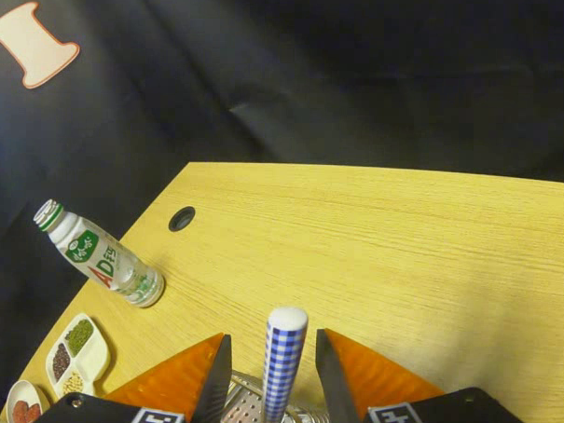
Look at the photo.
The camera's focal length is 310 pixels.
- distance between pixel <378, 330> and the small bottle @ <99, 253>: 281 mm
- more remote of the white divided dish @ <76, 356> and the wooden table @ <414, 261>: the white divided dish
- distance from camera to pixel <329, 154>: 731 mm
- Distance (the wooden table @ <414, 261>, the white divided dish @ <76, 356>): 437 mm
